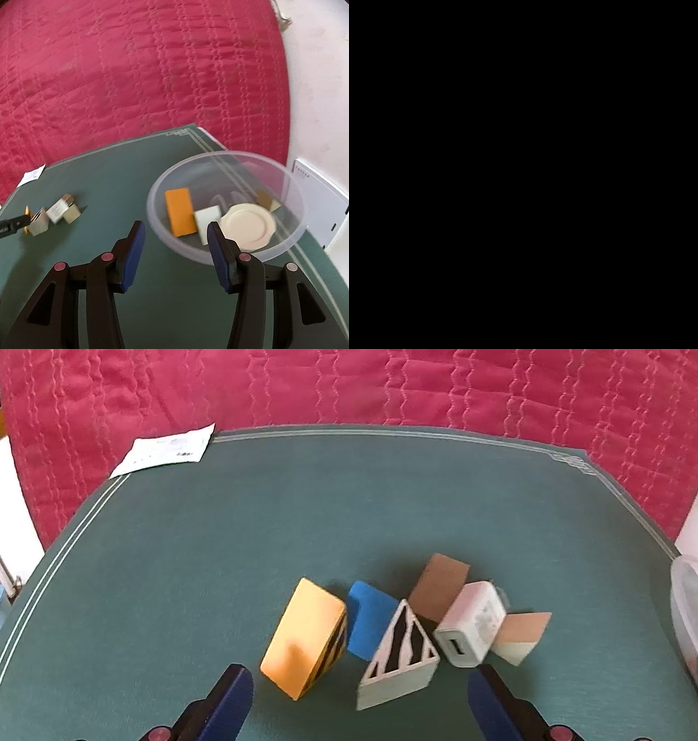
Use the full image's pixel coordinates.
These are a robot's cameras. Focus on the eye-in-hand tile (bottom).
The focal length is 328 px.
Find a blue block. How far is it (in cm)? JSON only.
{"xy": [372, 620], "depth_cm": 18.0}
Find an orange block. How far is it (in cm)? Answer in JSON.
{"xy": [302, 636], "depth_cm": 16.3}
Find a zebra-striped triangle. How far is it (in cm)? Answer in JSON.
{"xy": [403, 657], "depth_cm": 14.9}
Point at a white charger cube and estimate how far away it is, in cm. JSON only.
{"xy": [472, 625], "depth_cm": 16.5}
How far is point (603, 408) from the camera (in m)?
0.413
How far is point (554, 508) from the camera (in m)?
0.318
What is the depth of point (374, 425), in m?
0.444
